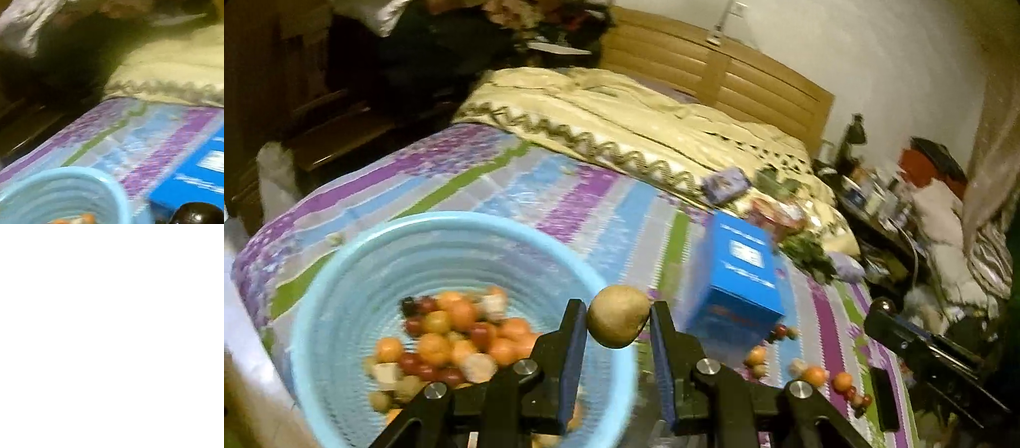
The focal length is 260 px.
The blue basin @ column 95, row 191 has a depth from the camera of 0.469 metres.
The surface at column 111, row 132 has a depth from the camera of 0.816 metres.
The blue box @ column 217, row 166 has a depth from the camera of 0.253 metres.
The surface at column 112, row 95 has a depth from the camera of 1.140 metres.
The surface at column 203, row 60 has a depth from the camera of 1.003 metres.
